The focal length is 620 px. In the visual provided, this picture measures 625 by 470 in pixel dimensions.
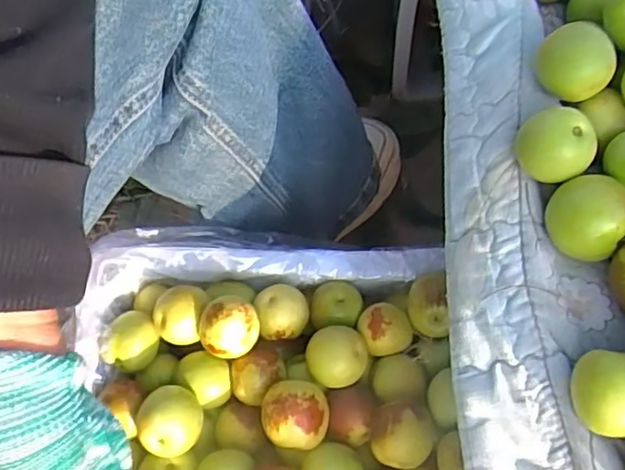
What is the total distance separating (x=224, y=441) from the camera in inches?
15.78

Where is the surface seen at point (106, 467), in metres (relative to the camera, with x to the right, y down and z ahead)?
(-0.070, 0.079, 0.209)

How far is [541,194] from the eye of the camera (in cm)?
29.5

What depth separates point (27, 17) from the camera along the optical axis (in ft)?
0.63

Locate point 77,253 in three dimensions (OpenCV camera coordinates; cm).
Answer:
(-8.1, 0.6, 21.3)

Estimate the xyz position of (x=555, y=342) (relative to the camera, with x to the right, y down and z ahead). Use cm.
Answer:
(10.9, 4.8, 27.7)

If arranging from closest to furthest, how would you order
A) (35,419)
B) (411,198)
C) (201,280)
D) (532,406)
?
1. (35,419)
2. (532,406)
3. (201,280)
4. (411,198)

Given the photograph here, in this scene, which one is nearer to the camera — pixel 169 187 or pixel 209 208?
pixel 169 187

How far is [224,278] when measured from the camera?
436 mm

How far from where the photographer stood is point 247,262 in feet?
1.41

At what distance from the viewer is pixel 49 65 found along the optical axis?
0.20 m

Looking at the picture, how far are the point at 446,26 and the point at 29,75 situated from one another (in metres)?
0.23

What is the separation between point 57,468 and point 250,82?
0.24 metres

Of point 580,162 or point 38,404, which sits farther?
point 580,162

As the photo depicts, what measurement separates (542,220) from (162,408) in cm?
24.0

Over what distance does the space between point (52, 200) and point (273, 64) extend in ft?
0.81

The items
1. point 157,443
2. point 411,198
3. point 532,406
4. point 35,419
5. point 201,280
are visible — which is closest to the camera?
point 35,419

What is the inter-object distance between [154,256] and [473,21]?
254 mm

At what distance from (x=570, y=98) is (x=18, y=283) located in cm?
25.2

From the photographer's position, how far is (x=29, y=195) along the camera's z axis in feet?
0.66

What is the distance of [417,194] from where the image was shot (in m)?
0.73

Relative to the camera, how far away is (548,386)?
0.896ft

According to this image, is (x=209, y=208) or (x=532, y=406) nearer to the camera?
(x=532, y=406)
